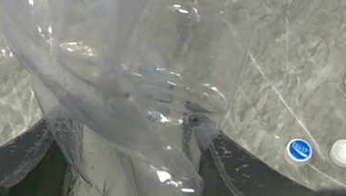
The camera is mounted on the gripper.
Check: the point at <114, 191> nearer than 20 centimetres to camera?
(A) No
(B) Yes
(B) Yes
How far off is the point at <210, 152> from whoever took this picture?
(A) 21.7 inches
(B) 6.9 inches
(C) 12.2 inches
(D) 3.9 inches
(D) 3.9 inches
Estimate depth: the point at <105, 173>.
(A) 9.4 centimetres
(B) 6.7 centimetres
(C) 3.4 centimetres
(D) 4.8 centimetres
(A) 9.4 centimetres
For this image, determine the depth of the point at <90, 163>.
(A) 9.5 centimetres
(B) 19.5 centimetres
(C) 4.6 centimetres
(A) 9.5 centimetres
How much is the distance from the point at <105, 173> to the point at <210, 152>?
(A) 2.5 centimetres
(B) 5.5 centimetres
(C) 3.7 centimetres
(A) 2.5 centimetres
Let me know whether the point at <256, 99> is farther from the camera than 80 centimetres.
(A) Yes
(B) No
(B) No
